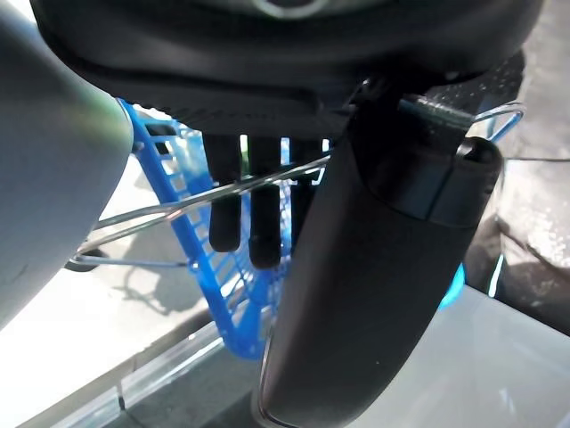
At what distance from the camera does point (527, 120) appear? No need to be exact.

63 centimetres

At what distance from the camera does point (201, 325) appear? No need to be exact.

62 centimetres

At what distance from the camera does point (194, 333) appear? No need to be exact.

61 centimetres

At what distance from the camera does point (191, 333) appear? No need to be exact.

61 centimetres

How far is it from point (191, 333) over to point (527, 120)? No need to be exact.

85 centimetres

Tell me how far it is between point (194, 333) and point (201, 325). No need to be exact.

2 centimetres

